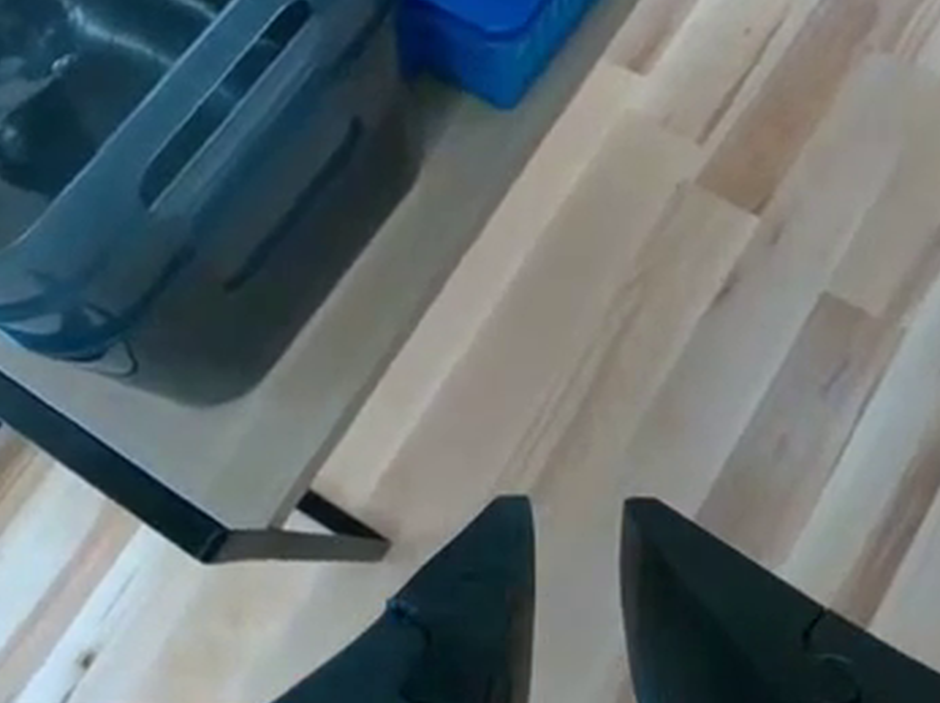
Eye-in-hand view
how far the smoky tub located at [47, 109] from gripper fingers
Around 29.5 centimetres to the smoky tub located at [47, 109].
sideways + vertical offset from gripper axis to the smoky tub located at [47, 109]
The alignment correction needed for the smoky tub located at [47, 109] in the end effector's frame is 17.7 centimetres left and 4.2 centimetres up.
